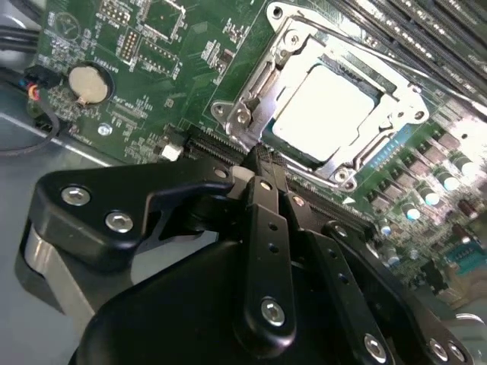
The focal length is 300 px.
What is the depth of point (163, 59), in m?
0.15
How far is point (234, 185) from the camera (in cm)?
11.7
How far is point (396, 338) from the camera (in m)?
0.09
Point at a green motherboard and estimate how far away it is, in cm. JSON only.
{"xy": [137, 68], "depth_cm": 15.7}
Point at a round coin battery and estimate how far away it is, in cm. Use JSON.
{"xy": [86, 84], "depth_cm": 15.7}
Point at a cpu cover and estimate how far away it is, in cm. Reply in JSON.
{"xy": [255, 95], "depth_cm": 15.6}
